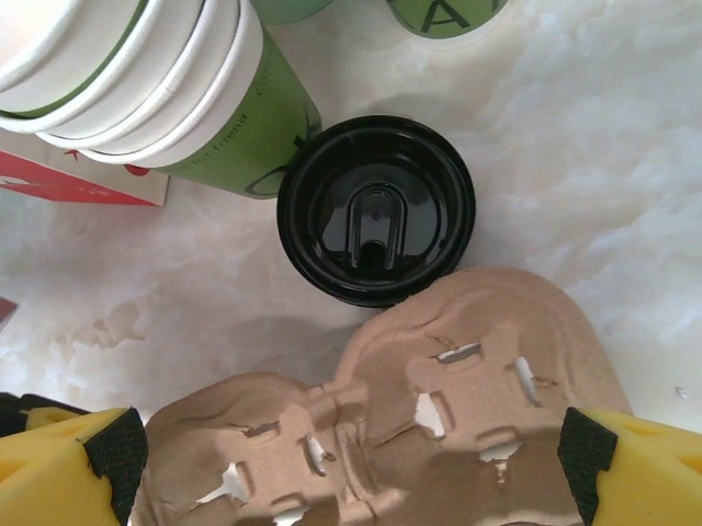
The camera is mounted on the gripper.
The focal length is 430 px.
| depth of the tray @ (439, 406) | 20.2 cm |
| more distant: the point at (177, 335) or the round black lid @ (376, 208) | the point at (177, 335) |
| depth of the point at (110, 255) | 29.2 cm |
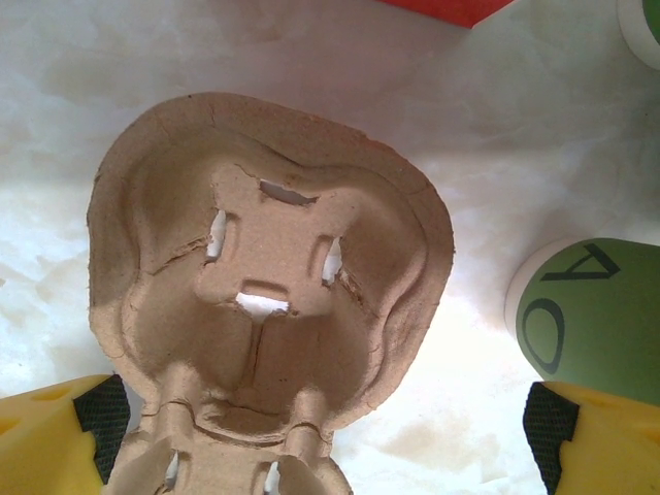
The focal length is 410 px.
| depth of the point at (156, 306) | 13.4 cm |
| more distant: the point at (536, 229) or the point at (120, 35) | the point at (536, 229) |
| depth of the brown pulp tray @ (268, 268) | 16.6 cm |
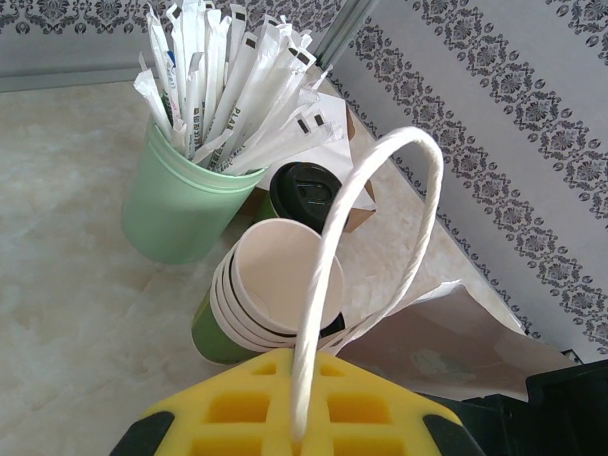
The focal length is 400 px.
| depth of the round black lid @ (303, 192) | 38.3 cm |
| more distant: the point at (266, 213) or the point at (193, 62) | the point at (266, 213) |
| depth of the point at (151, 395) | 33.7 cm |
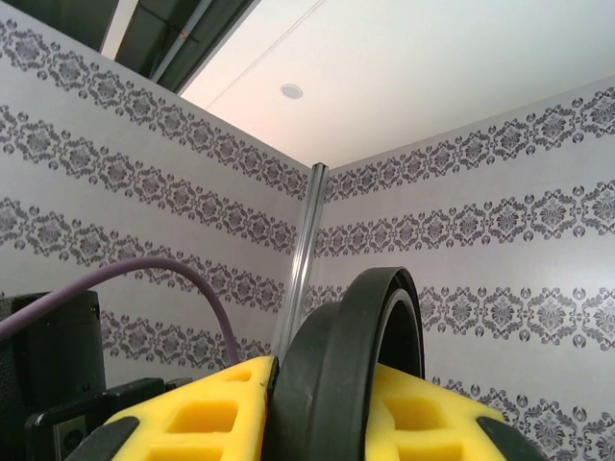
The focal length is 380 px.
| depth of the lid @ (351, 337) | 7.2 cm |
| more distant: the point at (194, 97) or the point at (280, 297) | the point at (194, 97) |
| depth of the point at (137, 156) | 69.0 cm |
